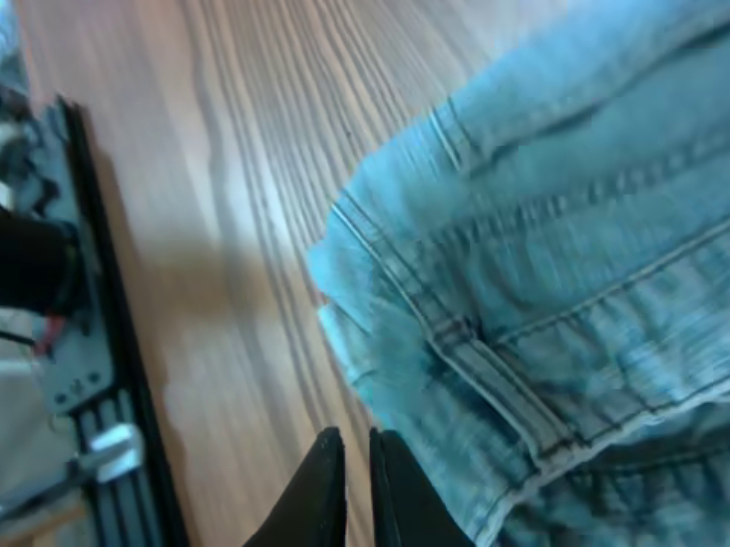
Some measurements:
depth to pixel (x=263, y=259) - 29.9 centimeters
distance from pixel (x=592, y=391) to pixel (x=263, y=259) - 19.2 centimeters
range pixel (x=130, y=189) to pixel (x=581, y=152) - 30.7 centimeters
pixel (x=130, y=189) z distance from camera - 36.4 centimeters
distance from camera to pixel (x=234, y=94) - 32.8 centimeters
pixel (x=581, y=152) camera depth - 21.3 centimeters
